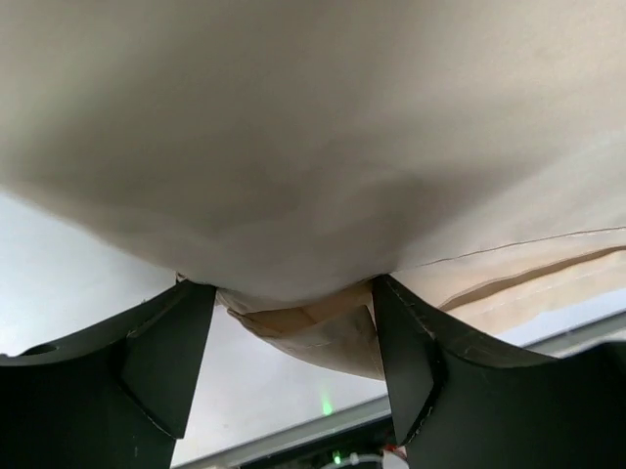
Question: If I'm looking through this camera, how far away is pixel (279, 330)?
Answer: Maybe 152 mm.

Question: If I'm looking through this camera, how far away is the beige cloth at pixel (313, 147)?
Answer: Maybe 114 mm.

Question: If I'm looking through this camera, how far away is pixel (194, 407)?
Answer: Maybe 249 mm.

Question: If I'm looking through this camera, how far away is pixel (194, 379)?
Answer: Maybe 127 mm.

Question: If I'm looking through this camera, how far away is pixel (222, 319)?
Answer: Maybe 181 mm.

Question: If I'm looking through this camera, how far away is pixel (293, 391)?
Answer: Maybe 254 mm.

